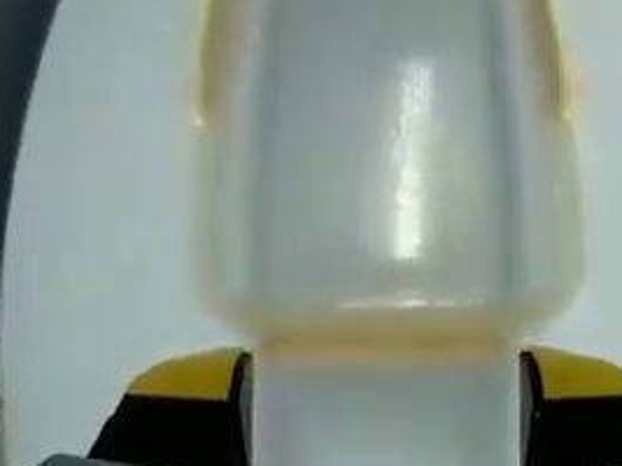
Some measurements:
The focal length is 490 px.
The distance between the lens and point (147, 154) is 219 millimetres.
Point (59, 73) sits 236 millimetres from the camera.
Measured from the camera, point (124, 15) is 233 millimetres away.
